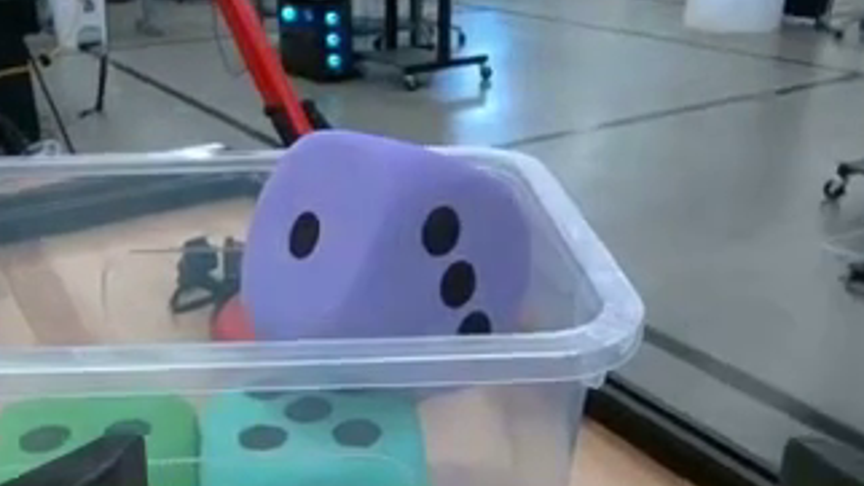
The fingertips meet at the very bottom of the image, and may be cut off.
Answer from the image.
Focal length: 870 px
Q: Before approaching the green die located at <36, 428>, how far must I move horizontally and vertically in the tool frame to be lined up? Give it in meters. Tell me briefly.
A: Go 0.104 m to the left and 0.053 m down.
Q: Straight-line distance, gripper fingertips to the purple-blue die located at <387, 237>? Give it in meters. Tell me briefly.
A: Around 0.182 m, I'd say.
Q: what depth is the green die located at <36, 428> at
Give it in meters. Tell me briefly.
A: The green die located at <36, 428> sits about 0.233 m away.
